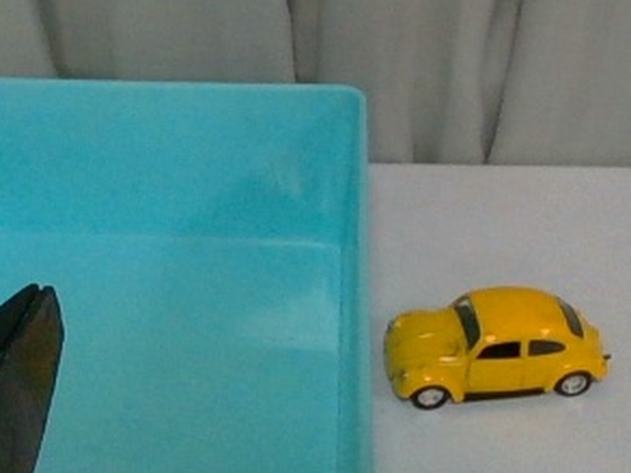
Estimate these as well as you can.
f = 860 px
<question>Of the two upright gridlines in a rule-of-thirds overlay, which one, right or left, is more distant from the turquoise bin near (164,459)? Format: JSON</question>
<answer>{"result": "right"}</answer>
<question>With the camera turning rightward, would whatever is at the centre of the current view leave the shot later or earlier than the toy? Format: JSON</question>
<answer>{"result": "earlier"}</answer>
